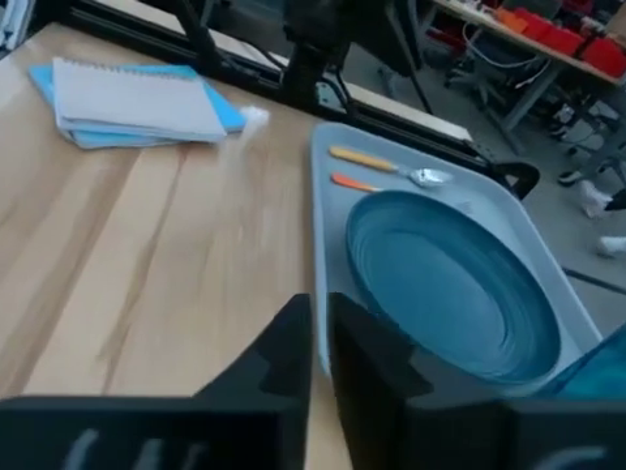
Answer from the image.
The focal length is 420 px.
Depth to the spot at pixel column 114, row 295, please. [metres] No need to be exact.
around 0.3m
Taking depth into account, what's the distance between the spot at pixel column 573, row 195 and the spot at pixel column 305, row 52? [metres] No need to be exact.
around 3.3m
Estimate the distance that separates the spot at pixel column 618, row 169 and the spot at pixel column 114, row 295. [metres] No need to be exact.
around 4.2m
Give me the range from the camera to the spot at pixel column 342, row 290. [metres] No need to be exact.
around 0.4m
How much distance separates the camera from the spot at pixel column 305, row 52? [metres] No need to be exact.
around 0.6m
Compute the norm of the vector from the spot at pixel column 571, row 22 to the spot at pixel column 342, row 290. [metres] No need to be exact.
around 3.9m
How far away from the viewer does the spot at pixel column 618, row 169 sit? [metres] No need to be exact.
around 3.6m
What's the depth to the spot at pixel column 537, row 152? [metres] No need to be exact.
around 3.7m
